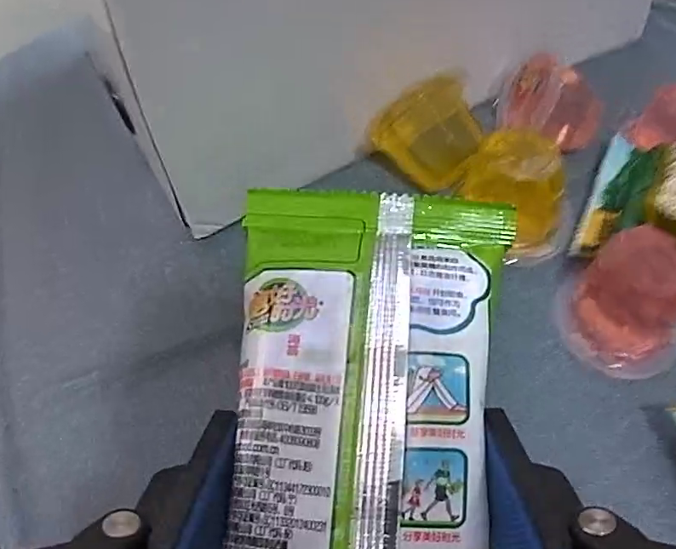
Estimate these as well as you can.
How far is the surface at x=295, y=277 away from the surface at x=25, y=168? 0.174 m
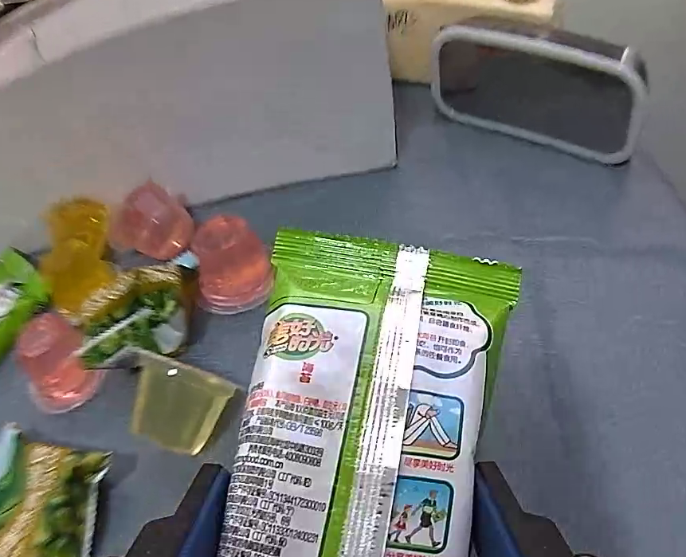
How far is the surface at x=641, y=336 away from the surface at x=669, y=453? 0.055 m
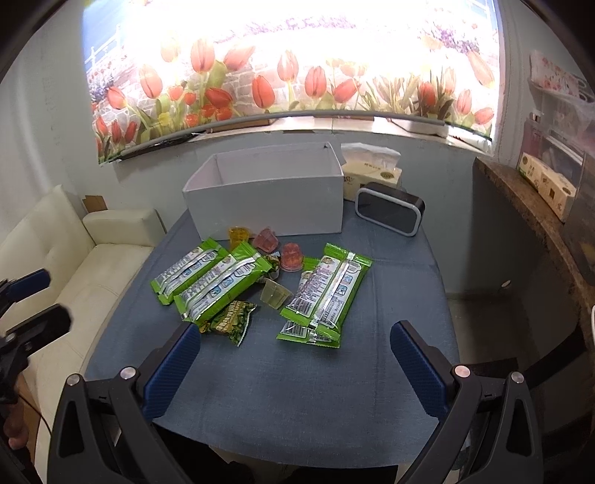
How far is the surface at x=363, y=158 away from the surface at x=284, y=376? 0.440 m
